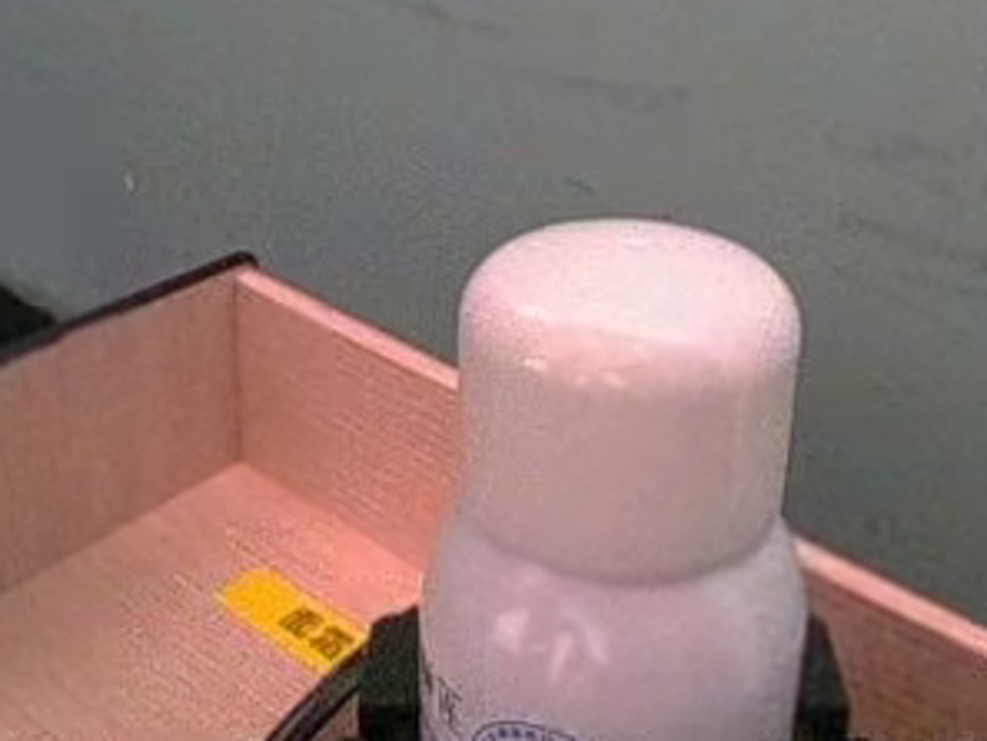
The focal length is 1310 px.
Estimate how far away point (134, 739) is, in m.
0.250
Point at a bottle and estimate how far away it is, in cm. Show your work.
Position in the image: (616, 583)
Edge pixels: (427, 584), (802, 584)
Size in the image = 802 - 427 = 375 px
Actual size ≈ 3.8 cm
Depth = focal length · actual size / size in the image = 1310 · 3.8 / 375 = 13.3 cm
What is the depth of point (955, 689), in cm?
21.5
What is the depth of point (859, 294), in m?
0.303
